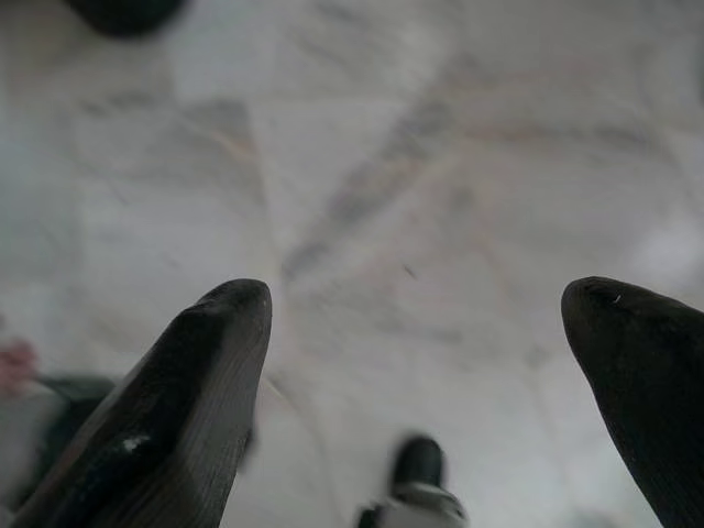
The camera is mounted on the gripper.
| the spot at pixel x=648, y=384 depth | 0.071 meters |
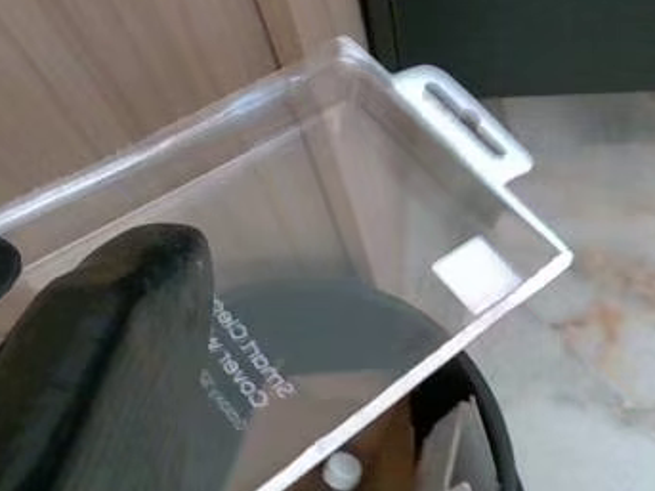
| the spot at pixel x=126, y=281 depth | 0.077 meters |
